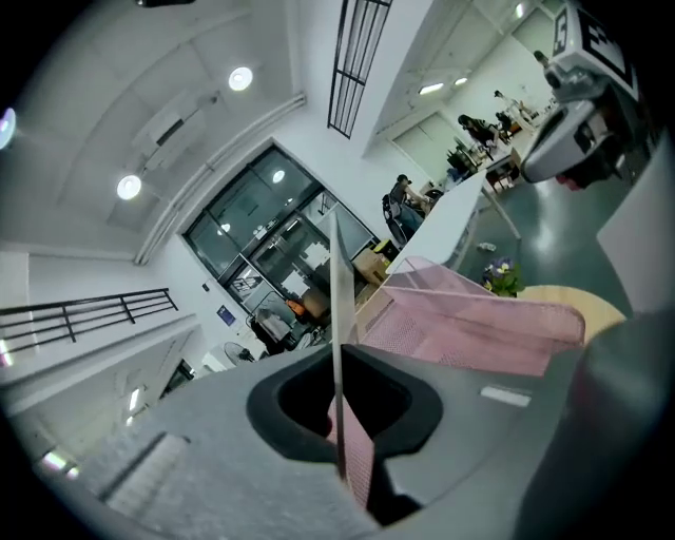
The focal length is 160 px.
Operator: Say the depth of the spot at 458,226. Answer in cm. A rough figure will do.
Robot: The spot at 458,226 sits about 72 cm away.
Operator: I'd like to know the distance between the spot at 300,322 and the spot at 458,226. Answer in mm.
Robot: It's about 3147 mm.
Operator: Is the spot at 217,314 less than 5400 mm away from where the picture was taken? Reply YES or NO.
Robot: YES.
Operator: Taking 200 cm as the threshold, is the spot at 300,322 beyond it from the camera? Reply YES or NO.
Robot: YES.
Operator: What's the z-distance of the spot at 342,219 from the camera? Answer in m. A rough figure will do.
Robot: The depth is 3.80 m.
